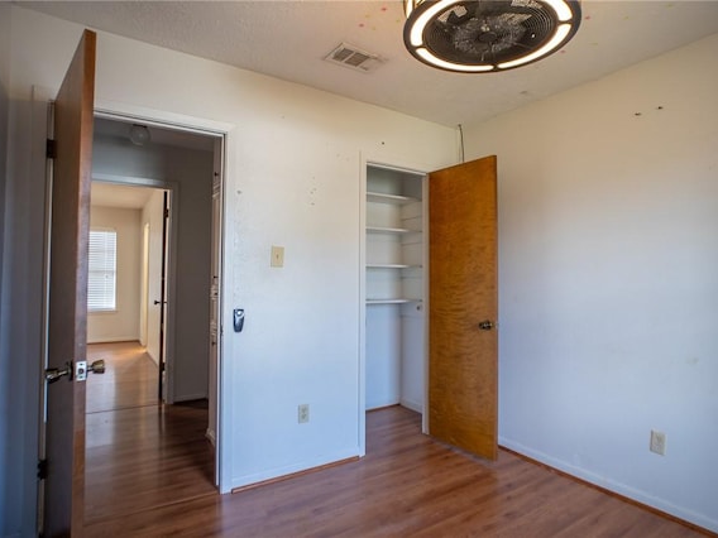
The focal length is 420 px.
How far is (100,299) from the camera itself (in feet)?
25.2

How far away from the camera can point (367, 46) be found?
2.17 m

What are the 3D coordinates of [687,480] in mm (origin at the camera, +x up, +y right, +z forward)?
(-1065, 1650, 2033)

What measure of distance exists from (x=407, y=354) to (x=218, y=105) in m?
2.67

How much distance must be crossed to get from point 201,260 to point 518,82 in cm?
337

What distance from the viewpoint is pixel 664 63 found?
217 cm

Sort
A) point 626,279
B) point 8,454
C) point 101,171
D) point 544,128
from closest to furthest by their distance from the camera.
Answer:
point 8,454 → point 626,279 → point 544,128 → point 101,171

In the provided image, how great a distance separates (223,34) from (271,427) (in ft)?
7.18

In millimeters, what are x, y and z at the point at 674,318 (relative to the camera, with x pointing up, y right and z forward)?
(-260, 1646, 2111)

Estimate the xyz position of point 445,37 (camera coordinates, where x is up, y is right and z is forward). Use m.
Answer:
(0.77, 0.29, 1.37)

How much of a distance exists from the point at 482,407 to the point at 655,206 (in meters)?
1.58

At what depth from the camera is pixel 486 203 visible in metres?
2.75

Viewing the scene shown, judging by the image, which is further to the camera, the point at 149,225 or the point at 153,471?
the point at 149,225

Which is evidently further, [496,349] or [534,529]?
[496,349]

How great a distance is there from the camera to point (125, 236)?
7915 mm

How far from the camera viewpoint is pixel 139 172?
3.97 metres

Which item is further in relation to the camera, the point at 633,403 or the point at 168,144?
the point at 168,144

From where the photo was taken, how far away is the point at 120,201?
718 centimetres

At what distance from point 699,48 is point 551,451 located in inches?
95.7

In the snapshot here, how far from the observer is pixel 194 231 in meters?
4.37

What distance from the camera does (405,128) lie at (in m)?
3.13

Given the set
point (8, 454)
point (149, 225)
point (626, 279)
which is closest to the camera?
point (8, 454)

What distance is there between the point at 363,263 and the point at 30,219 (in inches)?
71.4
